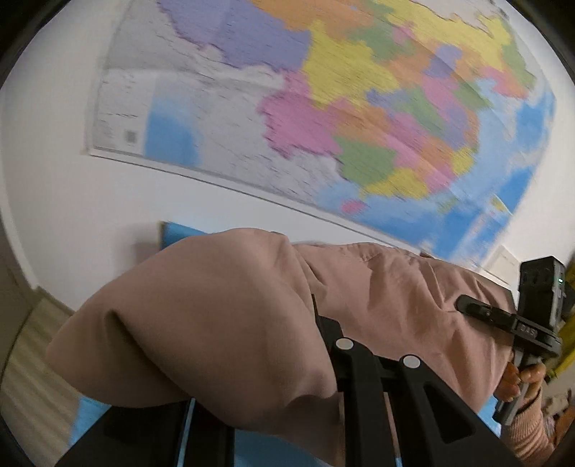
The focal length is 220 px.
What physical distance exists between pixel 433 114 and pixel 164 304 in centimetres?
38.1

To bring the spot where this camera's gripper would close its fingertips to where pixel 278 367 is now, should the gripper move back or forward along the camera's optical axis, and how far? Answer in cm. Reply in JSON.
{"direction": "back", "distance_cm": 6.4}

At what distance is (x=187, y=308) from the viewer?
74mm

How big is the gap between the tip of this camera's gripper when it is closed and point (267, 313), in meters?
0.05

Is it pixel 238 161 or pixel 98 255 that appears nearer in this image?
pixel 238 161

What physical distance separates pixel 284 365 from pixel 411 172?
0.34 metres

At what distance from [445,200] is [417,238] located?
0.300 feet

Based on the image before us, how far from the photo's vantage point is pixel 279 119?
266mm

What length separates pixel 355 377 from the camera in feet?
0.21

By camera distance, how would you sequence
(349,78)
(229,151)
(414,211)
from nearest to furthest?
(349,78), (229,151), (414,211)

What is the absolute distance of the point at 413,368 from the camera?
0.07 metres

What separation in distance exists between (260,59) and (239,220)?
25.3 centimetres

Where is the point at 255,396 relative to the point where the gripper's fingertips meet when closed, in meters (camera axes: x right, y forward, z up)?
(-0.011, -0.069, -0.015)

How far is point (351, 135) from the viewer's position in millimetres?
274

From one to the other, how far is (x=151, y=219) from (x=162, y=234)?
0.120 ft

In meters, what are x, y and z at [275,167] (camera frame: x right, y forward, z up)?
(-0.019, 0.307, 0.114)

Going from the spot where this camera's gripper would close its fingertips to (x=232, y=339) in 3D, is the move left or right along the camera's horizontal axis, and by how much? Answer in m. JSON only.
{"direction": "left", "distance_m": 0.020}

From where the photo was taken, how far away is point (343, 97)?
0.24 m

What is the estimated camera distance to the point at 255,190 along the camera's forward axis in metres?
0.33

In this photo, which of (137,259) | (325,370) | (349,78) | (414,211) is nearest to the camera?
(325,370)

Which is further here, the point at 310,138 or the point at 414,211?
the point at 414,211

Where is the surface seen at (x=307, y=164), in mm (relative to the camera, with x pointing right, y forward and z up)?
(27, 303, 118)

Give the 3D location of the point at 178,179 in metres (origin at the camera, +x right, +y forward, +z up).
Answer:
(-0.180, 0.316, 0.109)

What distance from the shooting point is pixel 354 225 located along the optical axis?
0.36 metres

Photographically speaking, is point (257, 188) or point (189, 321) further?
point (257, 188)

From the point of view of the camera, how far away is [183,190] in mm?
328

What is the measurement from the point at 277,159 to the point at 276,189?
0.05 metres
